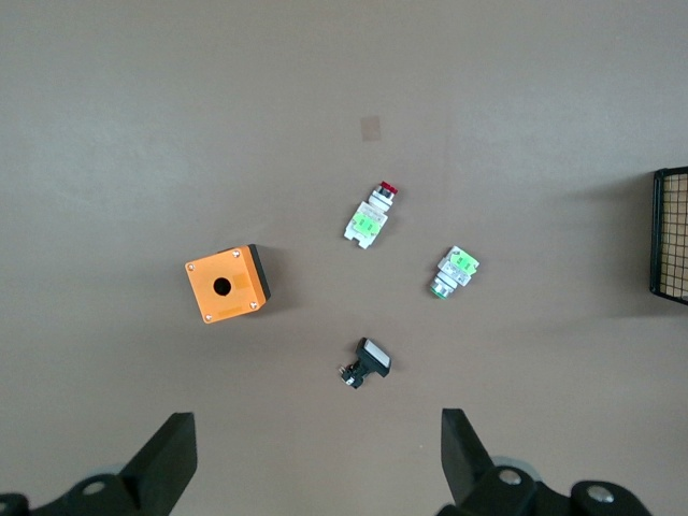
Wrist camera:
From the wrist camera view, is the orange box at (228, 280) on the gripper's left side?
yes
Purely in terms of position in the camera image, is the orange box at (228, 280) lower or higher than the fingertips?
higher
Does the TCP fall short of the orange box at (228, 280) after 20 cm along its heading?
yes
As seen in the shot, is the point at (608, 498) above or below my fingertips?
below
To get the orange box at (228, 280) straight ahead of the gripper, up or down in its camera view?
up
